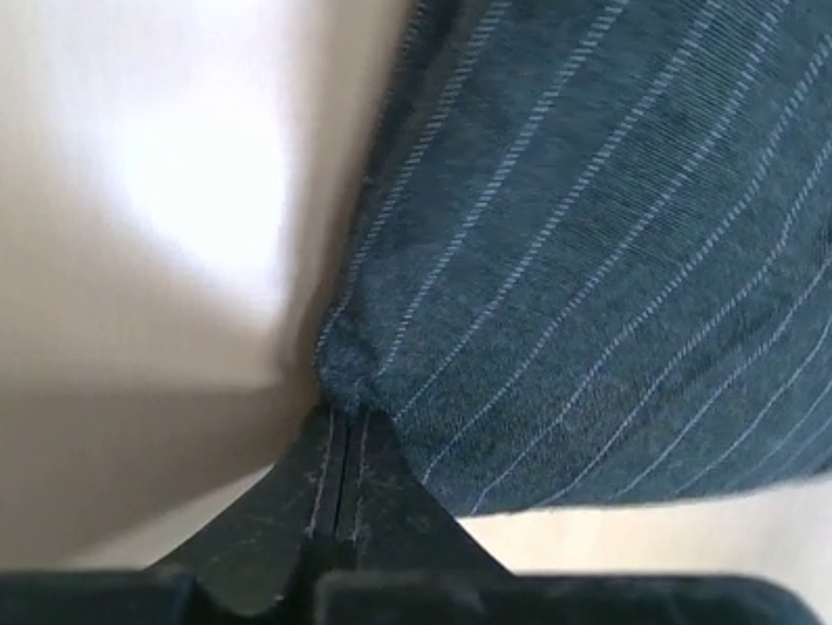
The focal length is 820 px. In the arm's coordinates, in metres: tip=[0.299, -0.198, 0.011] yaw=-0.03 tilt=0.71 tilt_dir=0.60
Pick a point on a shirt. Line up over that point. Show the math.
Shirt: at (713, 157)
Spot straight below the gripper: (343, 414)
Error right in the image ≈ 0.064 m
Error up in the image ≈ 0.043 m
Image right, in the arm's axes = (cos(yaw), sin(yaw)) = (cos(-0.03), sin(-0.03)) = (1.000, -0.030)
Image up, in the arm's axes = (-sin(yaw), cos(yaw)) = (0.030, 1.000)
Move = error right · image right + error up · image up = 0.064 · (1.000, -0.030) + 0.043 · (0.030, 1.000) = (0.065, 0.041) m
New position = tip + move = (0.299, -0.198) + (0.065, 0.041) = (0.364, -0.157) m
Length of the move = √(0.065² + 0.041²) = 0.077 m
Lined up before moving (within 0.02 m)? 0.077 ≥ 0.02, so no
